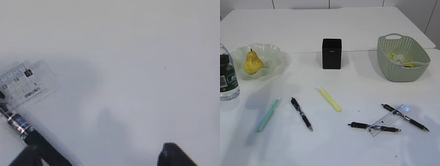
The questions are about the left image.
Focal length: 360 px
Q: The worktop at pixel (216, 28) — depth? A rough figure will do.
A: about 30 cm
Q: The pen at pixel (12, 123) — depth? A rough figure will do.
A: about 25 cm
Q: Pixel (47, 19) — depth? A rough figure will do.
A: about 30 cm
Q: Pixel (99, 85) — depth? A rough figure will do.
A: about 28 cm
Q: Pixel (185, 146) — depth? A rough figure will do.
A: about 26 cm
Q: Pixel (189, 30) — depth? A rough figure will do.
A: about 29 cm
